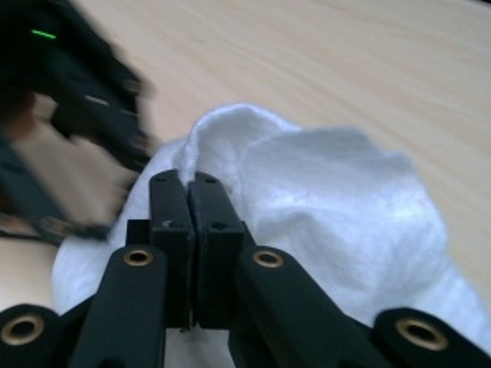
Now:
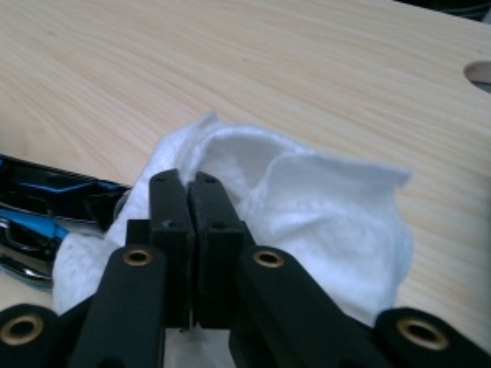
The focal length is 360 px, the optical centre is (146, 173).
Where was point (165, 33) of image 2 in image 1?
[324, 56]
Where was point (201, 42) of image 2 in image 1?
[370, 72]
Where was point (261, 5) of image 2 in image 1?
[438, 35]
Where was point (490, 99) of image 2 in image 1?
out of view
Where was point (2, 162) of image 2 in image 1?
moved
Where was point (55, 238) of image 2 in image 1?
hidden
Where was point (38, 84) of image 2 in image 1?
[185, 97]
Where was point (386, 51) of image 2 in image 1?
out of view
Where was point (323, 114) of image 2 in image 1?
out of view
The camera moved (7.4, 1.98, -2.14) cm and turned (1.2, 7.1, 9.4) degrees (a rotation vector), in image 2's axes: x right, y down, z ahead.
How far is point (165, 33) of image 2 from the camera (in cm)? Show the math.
Same point in image 1: (324, 56)
Lens distortion: small
With the camera's turn undone = (324, 56) rotated by (-1.2, -7.1, -9.4) degrees = (251, 47)
Shift in x = 251 - 165 = 86 px
Pixels from centre = 251 - 146 = 105 px
Depth = (focal length × move right - pixels from centre × move ahead) / shift = (360 × 7.4 - 105 × (-2.14)) / 86 = (2664 - (-224.7)) / 86 = 2888.7 / 86 = 33.6 cm
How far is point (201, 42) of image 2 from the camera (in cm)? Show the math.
Same point in image 1: (370, 72)
Lens distortion: small
With the camera's turn undone = (370, 72) rotated by (-1.2, -7.1, -9.4) degrees = (294, 57)
Shift in x = 294 - 201 = 93 px
Pixels from centre = 294 - 146 = 148 px
Depth = (focal length × move right - pixels from centre × move ahead) / shift = (360 × 7.4 - 148 × (-2.14)) / 93 = (2664 - (-316.72)) / 93 = 2980.72 / 93 = 32.1 cm
